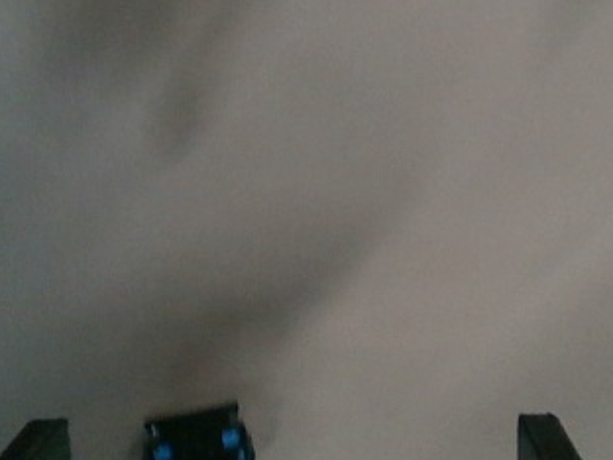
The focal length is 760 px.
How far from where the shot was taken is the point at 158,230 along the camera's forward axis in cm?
21.5

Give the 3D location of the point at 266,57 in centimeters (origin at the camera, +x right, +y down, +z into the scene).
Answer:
(-1.0, -4.3, 18.8)

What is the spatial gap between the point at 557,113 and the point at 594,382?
0.509 feet

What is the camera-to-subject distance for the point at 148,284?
0.745ft

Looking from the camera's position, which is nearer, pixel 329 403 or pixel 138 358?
pixel 138 358

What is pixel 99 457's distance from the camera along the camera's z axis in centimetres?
27.4

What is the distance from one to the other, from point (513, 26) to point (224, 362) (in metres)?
0.142

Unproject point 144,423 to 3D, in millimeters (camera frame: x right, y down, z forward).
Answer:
(-54, 65, 267)

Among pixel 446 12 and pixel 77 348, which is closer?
pixel 446 12

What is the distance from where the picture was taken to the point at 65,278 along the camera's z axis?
8.56 inches

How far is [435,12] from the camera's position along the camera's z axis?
0.191 m

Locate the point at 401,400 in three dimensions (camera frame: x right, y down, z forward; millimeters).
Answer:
(37, 65, 300)

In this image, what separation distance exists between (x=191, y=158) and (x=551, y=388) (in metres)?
0.200

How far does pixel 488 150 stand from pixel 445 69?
35 mm

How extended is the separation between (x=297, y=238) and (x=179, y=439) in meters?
0.083

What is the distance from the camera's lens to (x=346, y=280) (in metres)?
0.248

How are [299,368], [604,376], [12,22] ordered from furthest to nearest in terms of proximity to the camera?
[604,376] > [299,368] > [12,22]

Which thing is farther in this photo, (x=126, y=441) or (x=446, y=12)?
(x=126, y=441)

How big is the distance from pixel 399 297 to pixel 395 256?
2.0cm

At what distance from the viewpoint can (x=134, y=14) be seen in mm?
172

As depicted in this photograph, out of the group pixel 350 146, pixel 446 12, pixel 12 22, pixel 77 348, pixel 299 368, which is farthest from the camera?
pixel 299 368

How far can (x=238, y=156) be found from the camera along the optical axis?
20.5 centimetres

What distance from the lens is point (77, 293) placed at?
0.222 metres
